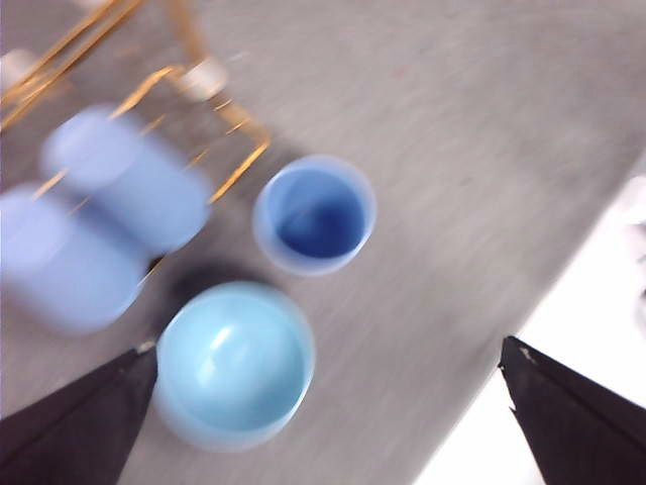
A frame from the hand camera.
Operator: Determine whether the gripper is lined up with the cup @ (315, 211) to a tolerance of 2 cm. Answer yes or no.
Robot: no
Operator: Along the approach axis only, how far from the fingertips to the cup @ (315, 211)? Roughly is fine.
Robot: Roughly 11 in ahead of the tips.
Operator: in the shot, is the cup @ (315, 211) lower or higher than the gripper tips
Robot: The cup @ (315, 211) is higher in the shot.
